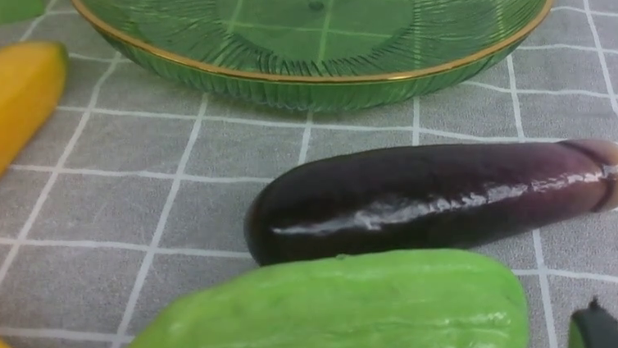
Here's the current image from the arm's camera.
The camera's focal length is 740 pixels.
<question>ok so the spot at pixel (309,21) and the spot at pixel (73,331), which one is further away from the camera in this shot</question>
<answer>The spot at pixel (309,21).</answer>
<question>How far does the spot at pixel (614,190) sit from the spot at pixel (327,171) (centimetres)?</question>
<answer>11.1 cm.</answer>
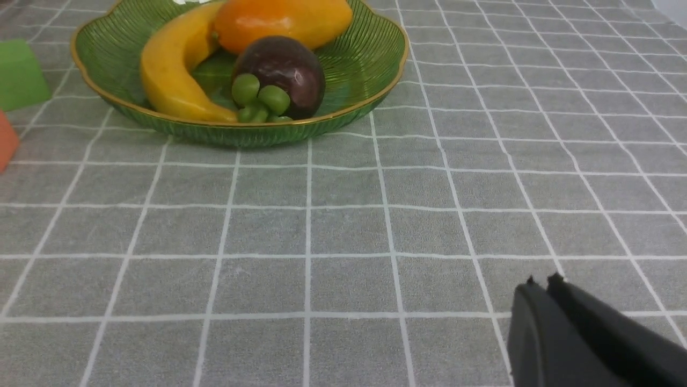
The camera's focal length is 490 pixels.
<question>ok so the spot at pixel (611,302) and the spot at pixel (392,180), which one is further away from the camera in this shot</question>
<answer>The spot at pixel (392,180).</answer>
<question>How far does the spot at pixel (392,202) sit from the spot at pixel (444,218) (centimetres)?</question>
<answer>3.4 cm.</answer>
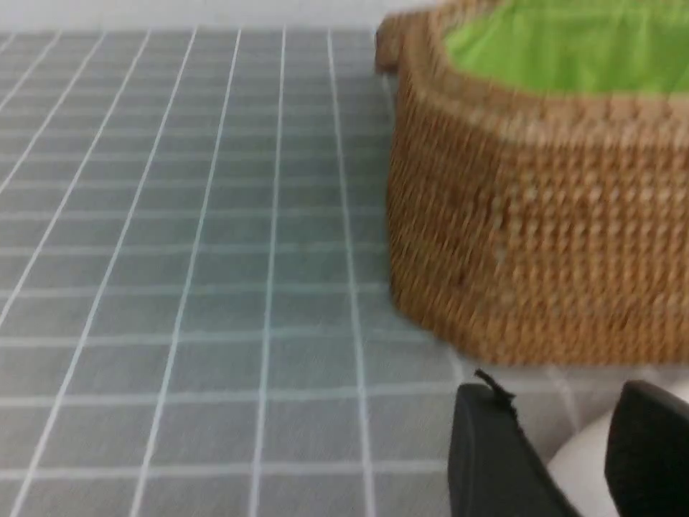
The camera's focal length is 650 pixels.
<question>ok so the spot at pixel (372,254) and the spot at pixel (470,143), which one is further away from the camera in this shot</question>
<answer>The spot at pixel (372,254).</answer>
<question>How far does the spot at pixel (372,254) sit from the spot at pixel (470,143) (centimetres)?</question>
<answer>14.7 cm.</answer>
